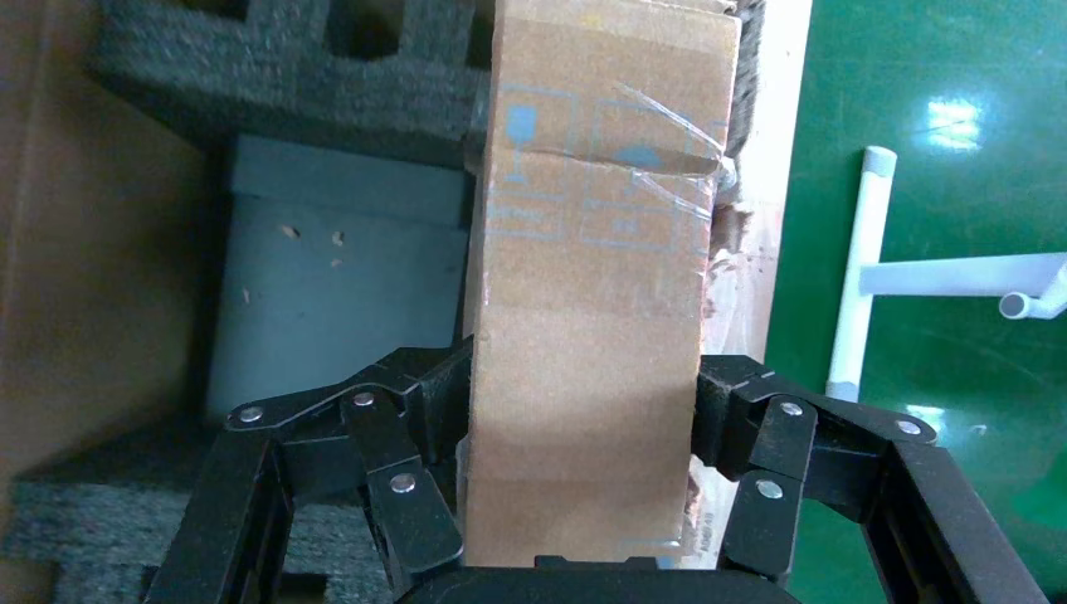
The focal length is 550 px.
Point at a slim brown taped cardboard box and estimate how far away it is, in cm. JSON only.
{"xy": [613, 68], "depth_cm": 11.7}
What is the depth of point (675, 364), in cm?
12.6
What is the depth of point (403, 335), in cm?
42.0
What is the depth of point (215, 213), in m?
0.392
